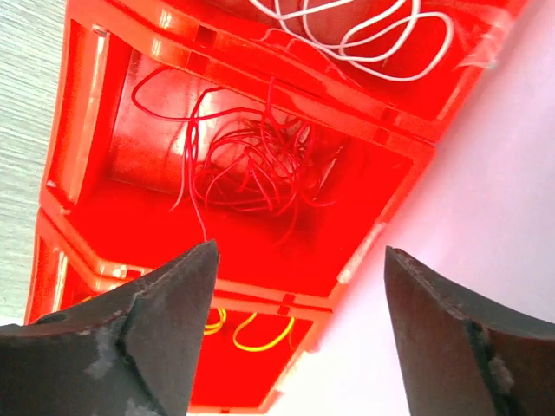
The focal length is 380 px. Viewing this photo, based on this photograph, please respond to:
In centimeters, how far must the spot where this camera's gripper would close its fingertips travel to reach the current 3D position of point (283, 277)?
8.5

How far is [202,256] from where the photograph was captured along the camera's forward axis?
13.2cm

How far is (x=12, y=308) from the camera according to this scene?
29.6 centimetres

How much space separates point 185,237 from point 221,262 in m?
0.03

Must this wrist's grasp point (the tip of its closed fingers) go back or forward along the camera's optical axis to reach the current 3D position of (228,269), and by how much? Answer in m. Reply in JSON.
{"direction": "forward", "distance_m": 0.070}

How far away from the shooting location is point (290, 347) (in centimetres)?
26.3

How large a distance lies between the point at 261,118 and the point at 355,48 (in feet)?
0.24

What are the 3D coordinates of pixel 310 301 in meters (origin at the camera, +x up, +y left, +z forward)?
(-0.058, -0.021, 0.231)

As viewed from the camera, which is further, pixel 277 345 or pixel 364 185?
pixel 277 345

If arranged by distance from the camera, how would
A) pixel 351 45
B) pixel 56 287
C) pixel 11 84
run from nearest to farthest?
pixel 351 45
pixel 11 84
pixel 56 287

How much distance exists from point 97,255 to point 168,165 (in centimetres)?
7.9

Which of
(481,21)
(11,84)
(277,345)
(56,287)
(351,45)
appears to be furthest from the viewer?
(277,345)

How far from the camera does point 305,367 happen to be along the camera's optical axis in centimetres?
26.8

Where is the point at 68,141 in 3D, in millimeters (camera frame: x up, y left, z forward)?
(34, 107, 202)

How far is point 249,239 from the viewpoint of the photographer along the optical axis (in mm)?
248

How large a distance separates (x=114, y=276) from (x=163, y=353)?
0.11 meters

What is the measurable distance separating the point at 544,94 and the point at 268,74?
121 millimetres

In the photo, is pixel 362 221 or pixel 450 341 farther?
pixel 362 221

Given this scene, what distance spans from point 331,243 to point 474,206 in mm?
94

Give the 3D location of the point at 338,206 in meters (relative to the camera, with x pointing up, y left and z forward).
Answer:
(0.001, -0.041, 0.245)

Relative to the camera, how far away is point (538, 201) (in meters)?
0.14

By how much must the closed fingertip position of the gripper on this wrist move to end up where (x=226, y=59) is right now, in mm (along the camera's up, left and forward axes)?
(76, 28, 0)

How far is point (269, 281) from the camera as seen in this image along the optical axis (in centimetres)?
22.3

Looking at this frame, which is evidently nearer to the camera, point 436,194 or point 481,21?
point 481,21

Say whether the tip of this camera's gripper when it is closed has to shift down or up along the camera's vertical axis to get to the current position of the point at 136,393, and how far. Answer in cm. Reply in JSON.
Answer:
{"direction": "down", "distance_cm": 2.3}

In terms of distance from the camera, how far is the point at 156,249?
0.21 m

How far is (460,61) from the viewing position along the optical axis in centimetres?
17.1
